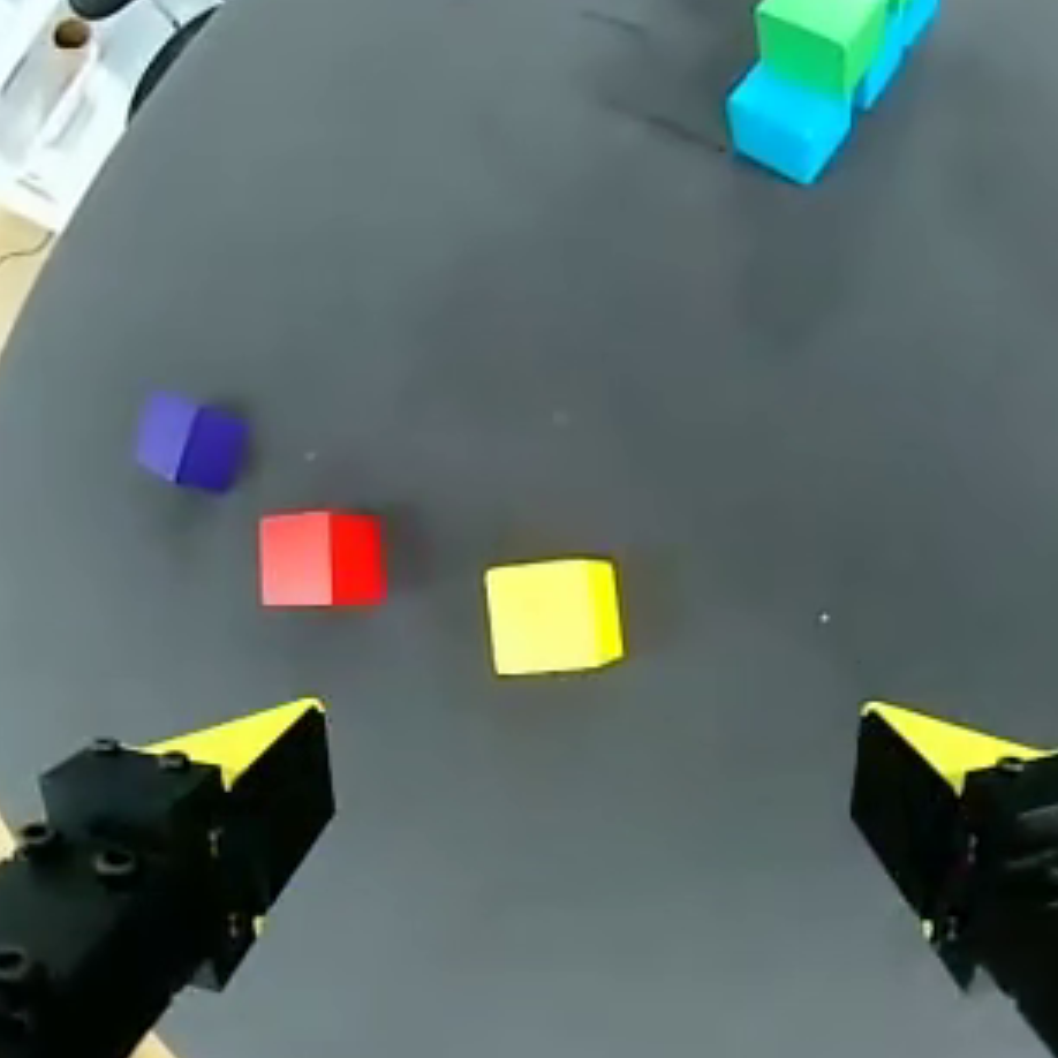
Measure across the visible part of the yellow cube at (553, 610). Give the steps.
Actual size: about 3.0 cm
Edge pixels: (549, 562), (560, 672)
Apparent size = sqrt((560 - 549)^2 + (672 - 562)^2) = 111 px
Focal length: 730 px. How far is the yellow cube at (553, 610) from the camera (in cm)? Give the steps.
Distance = focal length * actual size / apparent size = 730 * 3.0 / 111 = 19.7 cm
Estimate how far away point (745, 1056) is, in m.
0.178
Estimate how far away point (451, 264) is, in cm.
25.6
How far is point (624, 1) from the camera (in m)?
0.259
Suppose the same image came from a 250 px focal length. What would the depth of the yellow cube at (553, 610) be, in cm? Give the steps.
Distance = focal length * actual size / apparent size = 250 * 3.0 / 111 = 6.8 cm
